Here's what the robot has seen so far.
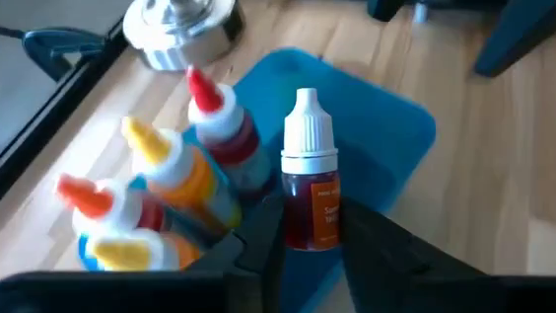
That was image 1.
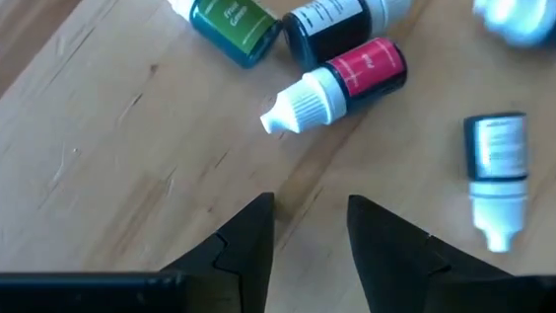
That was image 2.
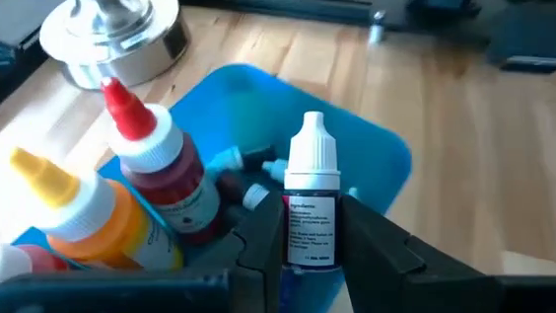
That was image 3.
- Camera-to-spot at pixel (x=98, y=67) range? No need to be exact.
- ~286 mm
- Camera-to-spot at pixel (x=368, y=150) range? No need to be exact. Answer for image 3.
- ~177 mm
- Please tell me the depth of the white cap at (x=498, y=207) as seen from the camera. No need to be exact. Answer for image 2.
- ~113 mm
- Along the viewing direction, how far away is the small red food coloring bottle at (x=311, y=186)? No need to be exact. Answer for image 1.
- ~96 mm
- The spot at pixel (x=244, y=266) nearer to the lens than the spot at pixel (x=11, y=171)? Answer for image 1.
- yes
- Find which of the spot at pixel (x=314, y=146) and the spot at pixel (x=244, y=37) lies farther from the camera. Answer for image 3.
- the spot at pixel (x=244, y=37)
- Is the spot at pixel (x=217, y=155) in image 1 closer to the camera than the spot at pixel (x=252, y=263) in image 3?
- no
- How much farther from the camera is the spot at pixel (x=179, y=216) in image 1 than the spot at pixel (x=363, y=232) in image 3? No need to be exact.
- 116 mm
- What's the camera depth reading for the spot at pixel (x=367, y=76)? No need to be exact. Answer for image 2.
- ~97 mm
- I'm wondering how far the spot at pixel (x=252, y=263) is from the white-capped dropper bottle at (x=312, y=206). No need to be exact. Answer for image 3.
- ~35 mm
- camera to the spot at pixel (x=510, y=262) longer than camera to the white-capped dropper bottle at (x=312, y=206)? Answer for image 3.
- yes
